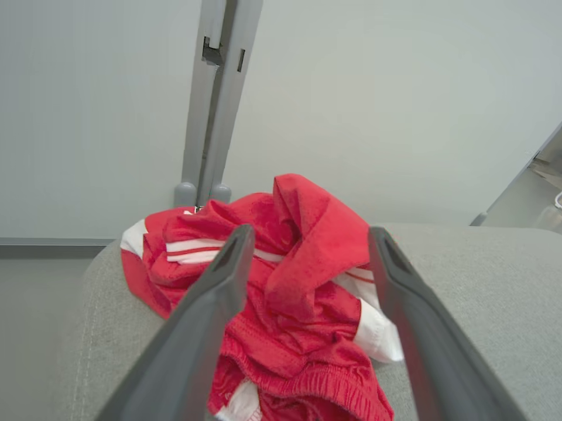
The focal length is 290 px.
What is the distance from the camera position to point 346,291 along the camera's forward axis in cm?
17.8

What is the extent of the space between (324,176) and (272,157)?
0.457 ft

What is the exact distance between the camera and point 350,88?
0.566 meters

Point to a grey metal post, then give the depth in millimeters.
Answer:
(215, 117), 540 millimeters

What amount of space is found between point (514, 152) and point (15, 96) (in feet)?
3.765

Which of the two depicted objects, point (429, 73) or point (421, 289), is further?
point (429, 73)

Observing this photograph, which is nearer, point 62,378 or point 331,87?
point 62,378

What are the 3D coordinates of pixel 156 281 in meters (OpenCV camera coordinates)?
(-0.094, 0.054, 0.218)

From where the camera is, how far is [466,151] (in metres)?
0.755

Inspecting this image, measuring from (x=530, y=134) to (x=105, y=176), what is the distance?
42.55 inches

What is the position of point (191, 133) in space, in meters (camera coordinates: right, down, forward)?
(-0.161, -0.141, 0.544)

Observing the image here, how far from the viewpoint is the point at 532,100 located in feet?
2.299

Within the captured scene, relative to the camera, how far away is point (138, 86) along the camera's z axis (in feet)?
1.572

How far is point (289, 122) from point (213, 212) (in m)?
0.396

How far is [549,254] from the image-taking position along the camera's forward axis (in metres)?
0.527

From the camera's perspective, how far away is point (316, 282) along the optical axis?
159mm

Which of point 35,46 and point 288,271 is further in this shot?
point 35,46

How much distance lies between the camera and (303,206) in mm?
194
